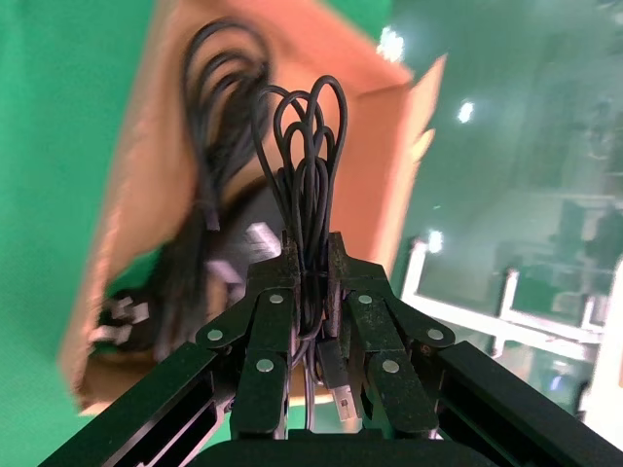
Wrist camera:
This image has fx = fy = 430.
Input: Point [75, 252] or point [234, 285]: which one is farther away from the camera?
Output: point [234, 285]
Input: Point [474, 42] vs point [93, 47], which is nearer the lens?
Output: point [93, 47]
Input: Can you see whether point [35, 380] or point [196, 287] is farther from the camera?
Output: point [196, 287]
Input: How far away does point [119, 161] sit from the point where this was shot? No need to be exact.
Output: around 25 cm
